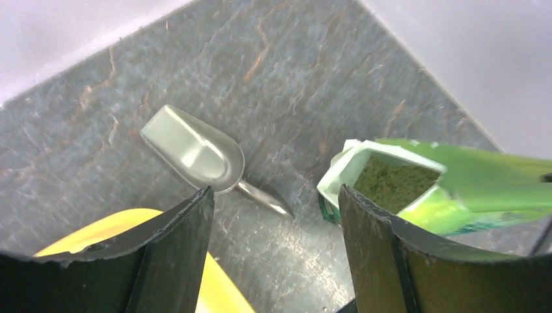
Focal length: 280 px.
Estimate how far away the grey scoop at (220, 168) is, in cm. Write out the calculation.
Real size ≈ 24.4 cm
Edge pixels: (152, 117), (285, 217)
Size in the image = √((285 - 152)² + (217 - 117)²) = 166 px
Distance = focal length × real size / size in the image = 280 × 24.4 / 166 = 41.2 cm
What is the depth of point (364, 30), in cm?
53.1
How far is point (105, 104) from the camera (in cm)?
40.6
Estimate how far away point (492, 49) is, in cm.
46.6
